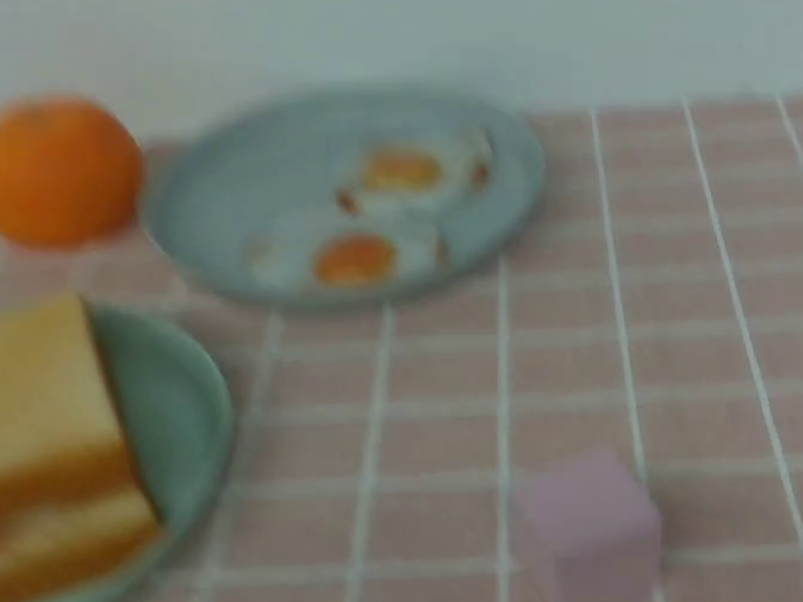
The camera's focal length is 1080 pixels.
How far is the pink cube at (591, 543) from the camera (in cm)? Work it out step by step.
Real size ≈ 4.4 cm
Edges: (554, 468), (620, 600)
Size in pixels = √((620 - 554)² + (600 - 468)²) = 148 px
Depth = focal length · real size / size in pixels = 1080 · 4.4 / 148 = 32.1 cm
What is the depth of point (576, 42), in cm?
54.9
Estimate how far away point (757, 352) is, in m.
0.413
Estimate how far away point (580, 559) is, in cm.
30.4
